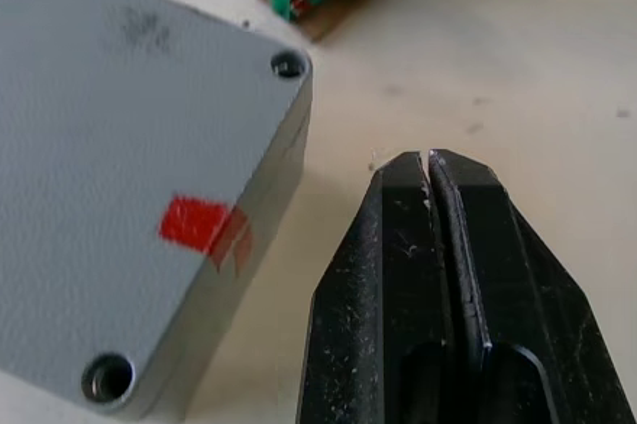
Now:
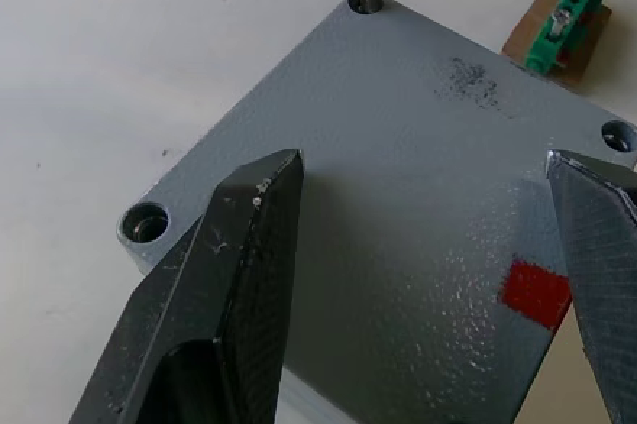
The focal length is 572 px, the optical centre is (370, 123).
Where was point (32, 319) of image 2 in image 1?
out of view
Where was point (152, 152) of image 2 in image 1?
out of view
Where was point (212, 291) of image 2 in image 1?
on the gripper
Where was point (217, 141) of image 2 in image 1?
out of view
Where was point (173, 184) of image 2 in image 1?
out of view
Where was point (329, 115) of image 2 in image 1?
out of view
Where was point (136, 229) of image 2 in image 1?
on the gripper
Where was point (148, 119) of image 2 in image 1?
out of view
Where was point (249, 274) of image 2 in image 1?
on the gripper
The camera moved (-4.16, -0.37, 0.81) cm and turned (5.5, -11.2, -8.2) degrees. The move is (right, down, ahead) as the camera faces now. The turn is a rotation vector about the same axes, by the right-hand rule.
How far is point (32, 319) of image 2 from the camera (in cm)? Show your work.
Match in image 1: out of view, so can't triangulate
Depth by eye: about 14.1 cm
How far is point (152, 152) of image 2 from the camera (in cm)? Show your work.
Match in image 1: out of view, so can't triangulate
Depth by eye: about 16.9 cm
